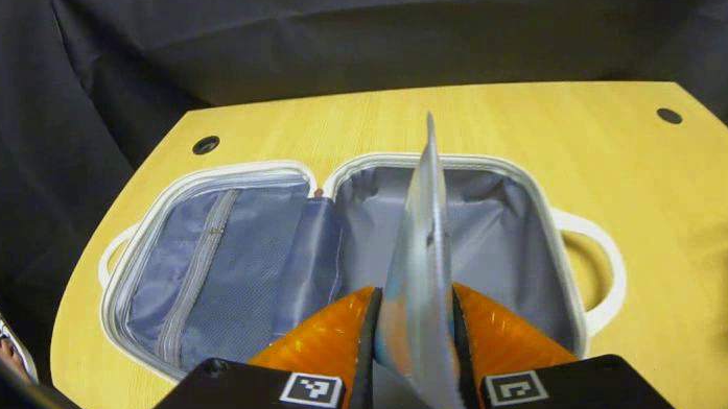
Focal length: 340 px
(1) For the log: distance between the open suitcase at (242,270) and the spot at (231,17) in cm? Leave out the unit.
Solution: 46.7
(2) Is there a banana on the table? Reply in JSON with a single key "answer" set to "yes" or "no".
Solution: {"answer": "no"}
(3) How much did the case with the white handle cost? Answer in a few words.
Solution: The photo can't show that.
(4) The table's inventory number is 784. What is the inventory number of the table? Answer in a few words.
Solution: It is 784.
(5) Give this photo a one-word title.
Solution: Unpacked
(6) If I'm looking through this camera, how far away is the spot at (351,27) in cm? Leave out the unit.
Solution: 45.6
